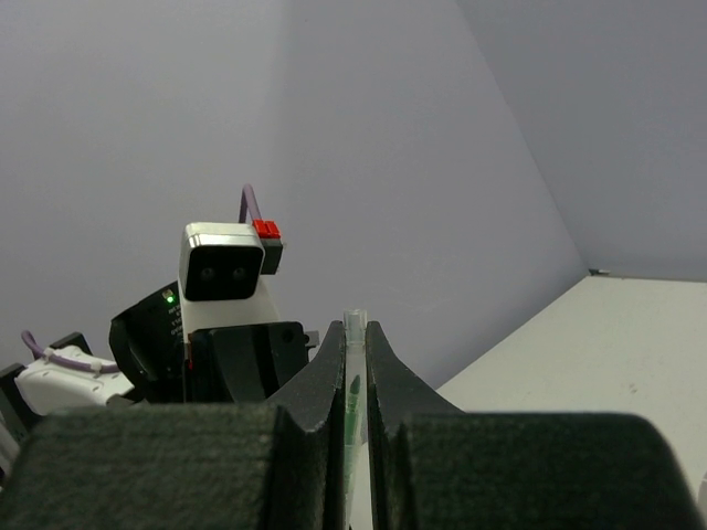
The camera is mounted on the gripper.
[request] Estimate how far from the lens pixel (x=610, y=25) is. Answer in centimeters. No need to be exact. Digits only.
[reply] 60
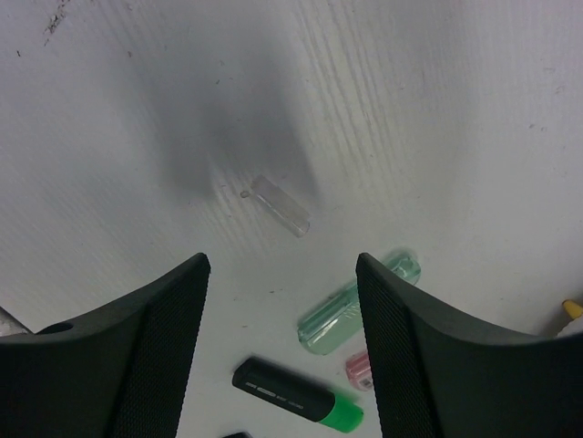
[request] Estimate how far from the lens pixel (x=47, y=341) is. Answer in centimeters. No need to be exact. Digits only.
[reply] 6
